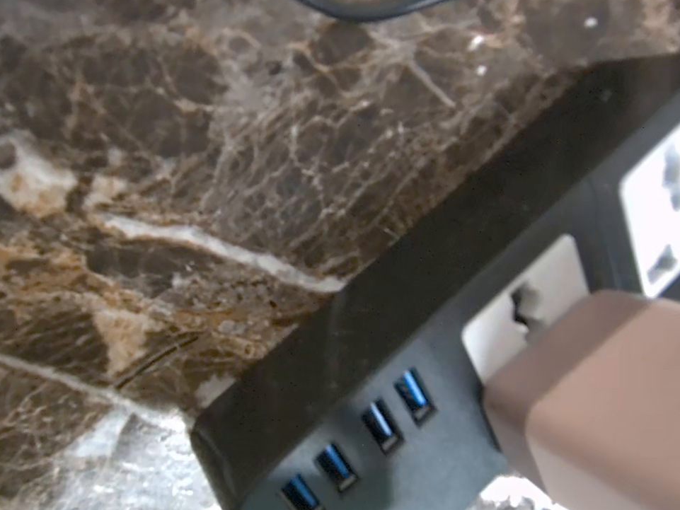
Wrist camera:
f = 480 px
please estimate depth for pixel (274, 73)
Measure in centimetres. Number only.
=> 10.6
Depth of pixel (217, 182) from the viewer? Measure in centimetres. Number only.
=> 10.3
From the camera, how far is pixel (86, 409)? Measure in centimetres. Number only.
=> 9.6
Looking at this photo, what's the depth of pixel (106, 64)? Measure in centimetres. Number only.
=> 8.7
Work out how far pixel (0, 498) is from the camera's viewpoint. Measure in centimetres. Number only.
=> 8.9
